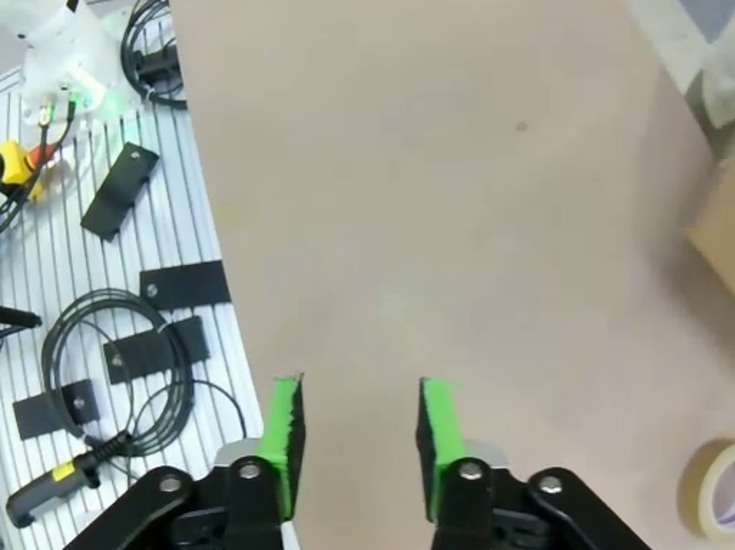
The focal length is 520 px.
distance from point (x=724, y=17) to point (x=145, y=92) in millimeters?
Somewhere around 2146 millimetres.
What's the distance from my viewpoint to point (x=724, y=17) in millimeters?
Roughly 1580 millimetres from the viewpoint.
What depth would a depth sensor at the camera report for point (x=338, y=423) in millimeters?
Close to 494 millimetres.
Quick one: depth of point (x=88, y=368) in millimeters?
Depth: 660 millimetres.
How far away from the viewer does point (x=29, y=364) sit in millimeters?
Roughly 662 millimetres.
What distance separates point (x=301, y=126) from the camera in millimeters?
That's 561 millimetres.
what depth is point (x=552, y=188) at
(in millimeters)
About 534 millimetres from the camera.
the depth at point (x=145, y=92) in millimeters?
Somewhere near 726 millimetres.
